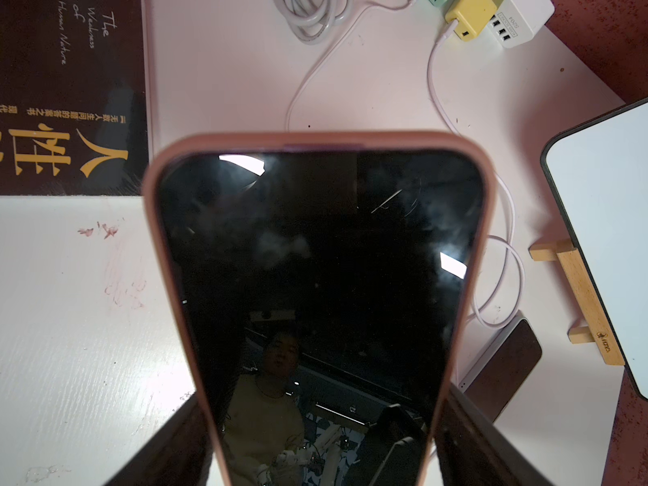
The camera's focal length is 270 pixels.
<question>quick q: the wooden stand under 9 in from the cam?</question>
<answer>no</answer>
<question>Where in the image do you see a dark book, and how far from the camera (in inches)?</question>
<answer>(39,96), 8 in</answer>
